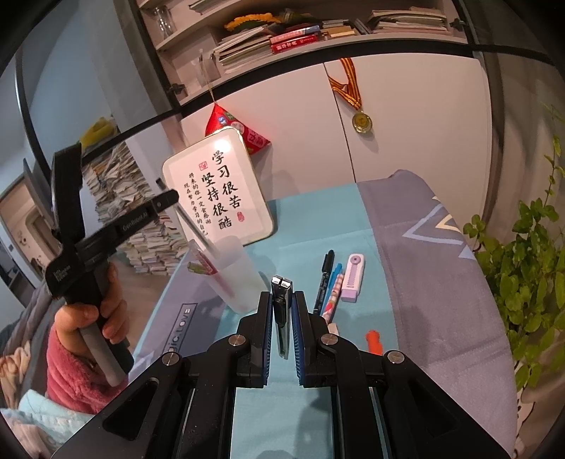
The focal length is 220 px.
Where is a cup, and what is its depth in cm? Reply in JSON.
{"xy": [236, 282], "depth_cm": 27.8}
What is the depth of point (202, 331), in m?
0.312
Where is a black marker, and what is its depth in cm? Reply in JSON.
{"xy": [328, 262], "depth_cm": 33.1}
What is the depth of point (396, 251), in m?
0.305
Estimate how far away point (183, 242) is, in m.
1.125
